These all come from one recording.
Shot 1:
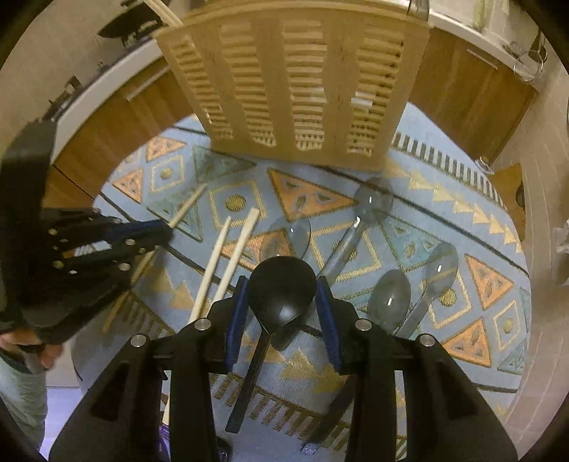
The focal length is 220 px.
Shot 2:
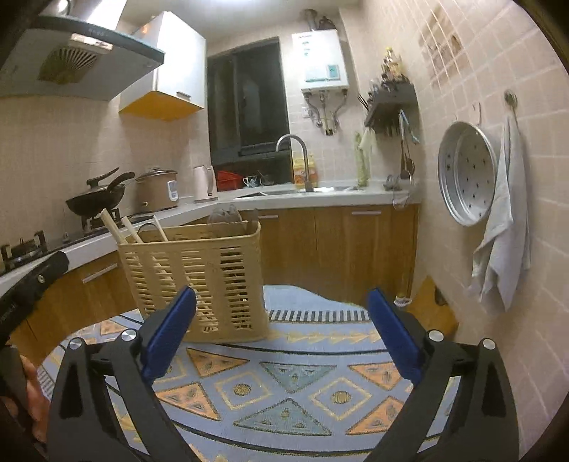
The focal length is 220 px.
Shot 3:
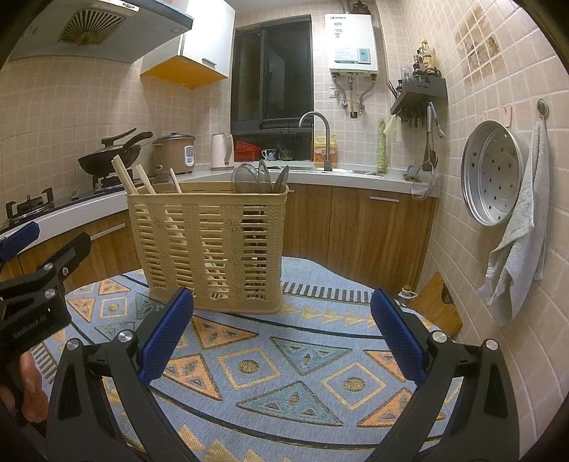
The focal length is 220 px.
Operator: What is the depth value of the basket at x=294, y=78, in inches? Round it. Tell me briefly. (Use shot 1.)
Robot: Estimated at 5 in.
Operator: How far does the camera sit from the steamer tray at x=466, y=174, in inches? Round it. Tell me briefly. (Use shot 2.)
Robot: Roughly 18 in from the viewpoint.
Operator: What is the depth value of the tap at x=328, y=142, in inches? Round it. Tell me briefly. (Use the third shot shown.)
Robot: It's roughly 52 in from the lens.
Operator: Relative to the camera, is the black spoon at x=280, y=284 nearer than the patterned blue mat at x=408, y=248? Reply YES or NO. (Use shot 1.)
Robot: YES
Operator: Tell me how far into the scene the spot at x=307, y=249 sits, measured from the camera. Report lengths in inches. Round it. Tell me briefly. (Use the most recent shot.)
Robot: Around 45 in.
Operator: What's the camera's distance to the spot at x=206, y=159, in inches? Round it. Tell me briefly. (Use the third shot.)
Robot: I'd say 60 in.
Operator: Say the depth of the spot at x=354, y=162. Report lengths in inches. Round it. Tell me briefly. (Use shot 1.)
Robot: Looks like 7 in.
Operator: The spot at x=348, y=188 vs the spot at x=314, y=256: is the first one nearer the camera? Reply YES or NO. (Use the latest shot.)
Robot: YES
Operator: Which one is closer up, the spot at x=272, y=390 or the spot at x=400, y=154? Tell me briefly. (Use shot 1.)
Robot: the spot at x=272, y=390
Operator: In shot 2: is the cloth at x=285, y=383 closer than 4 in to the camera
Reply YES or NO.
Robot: NO
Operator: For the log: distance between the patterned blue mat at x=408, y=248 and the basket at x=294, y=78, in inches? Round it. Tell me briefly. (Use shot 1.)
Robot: Looks like 6 in.
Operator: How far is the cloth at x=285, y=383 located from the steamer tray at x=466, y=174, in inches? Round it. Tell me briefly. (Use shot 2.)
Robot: approx 26 in
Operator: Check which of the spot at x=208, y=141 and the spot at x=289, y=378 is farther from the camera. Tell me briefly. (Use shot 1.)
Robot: The spot at x=208, y=141 is further.
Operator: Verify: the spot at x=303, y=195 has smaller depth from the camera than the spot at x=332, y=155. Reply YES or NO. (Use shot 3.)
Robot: YES
